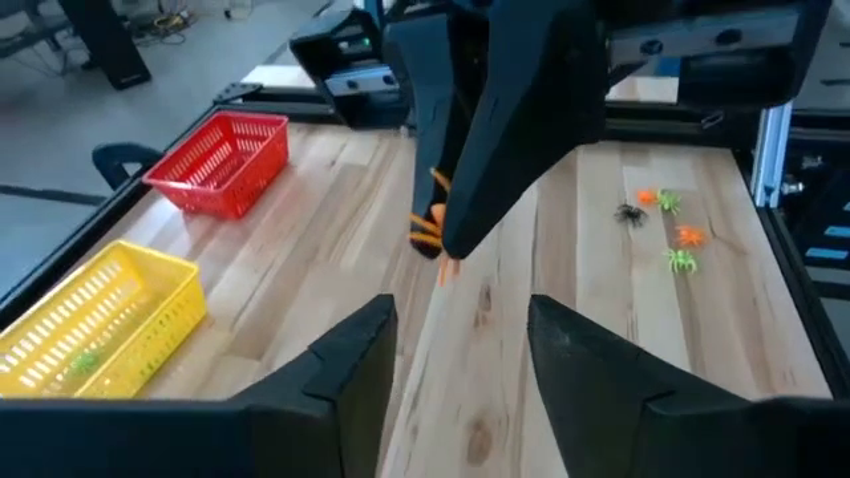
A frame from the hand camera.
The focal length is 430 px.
(1) Which way is the green spider at pixel (683, 260) from the gripper, left or right?
Solution: Right!
(2) To point the jaws dead-on at the orange spider at pixel (432, 237), how much should they move horizontally and vertically in the gripper frame?
Solution: Jog 0.9 centimetres left and 1.4 centimetres up.
(3) Is the gripper more to the left than the yellow basket at pixel (86, 345) is?
Solution: no
(4) Tell me whether the black spider at pixel (630, 214) is left or right of the end effector.
Solution: That's right.
